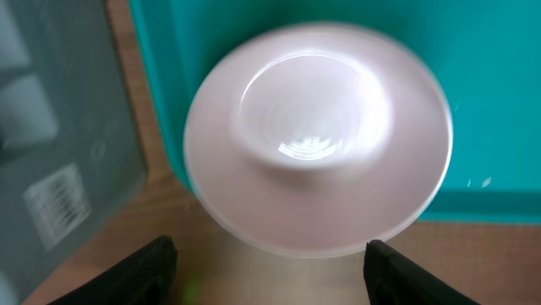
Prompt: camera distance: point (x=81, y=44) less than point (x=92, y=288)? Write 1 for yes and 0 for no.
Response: 0

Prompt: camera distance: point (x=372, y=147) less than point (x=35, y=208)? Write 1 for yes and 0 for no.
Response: 0

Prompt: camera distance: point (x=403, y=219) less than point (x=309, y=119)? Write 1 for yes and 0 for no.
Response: 1

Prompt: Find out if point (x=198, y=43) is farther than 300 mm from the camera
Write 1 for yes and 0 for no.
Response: 0

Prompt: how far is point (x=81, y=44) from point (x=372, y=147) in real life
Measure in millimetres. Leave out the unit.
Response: 159

